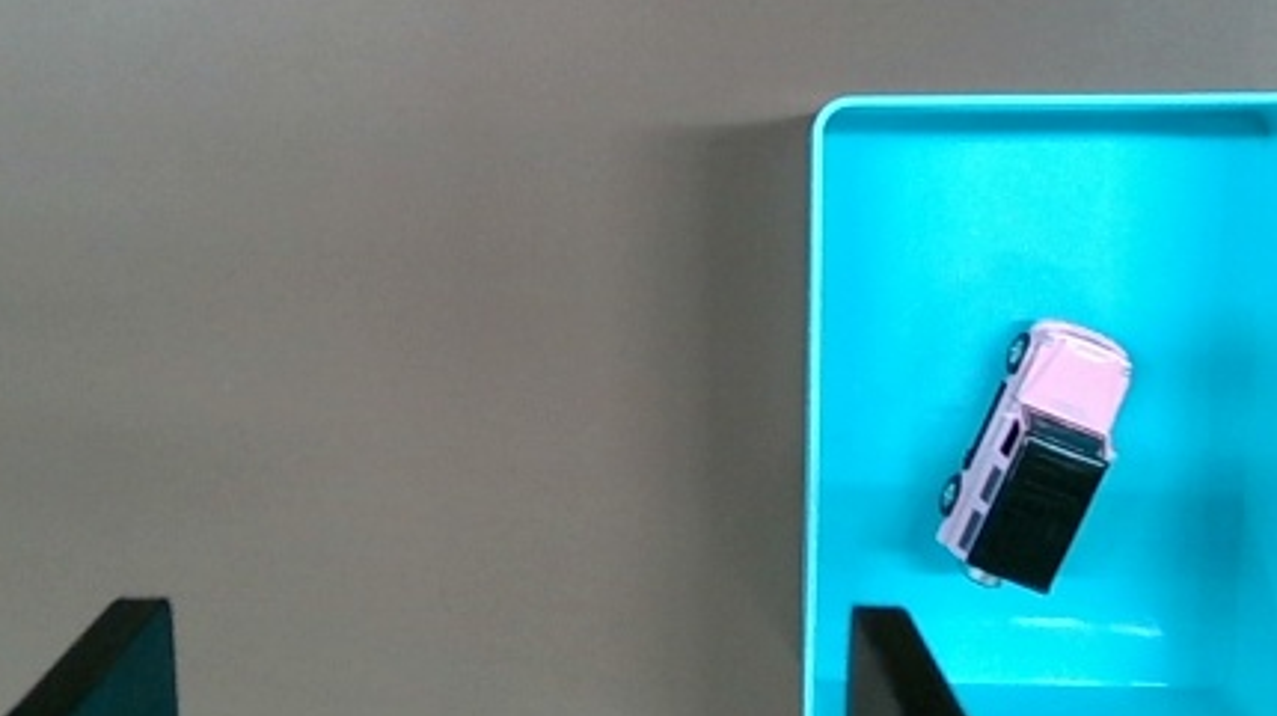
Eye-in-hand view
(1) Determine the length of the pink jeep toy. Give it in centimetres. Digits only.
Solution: 12.9
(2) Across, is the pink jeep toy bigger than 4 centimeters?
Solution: yes
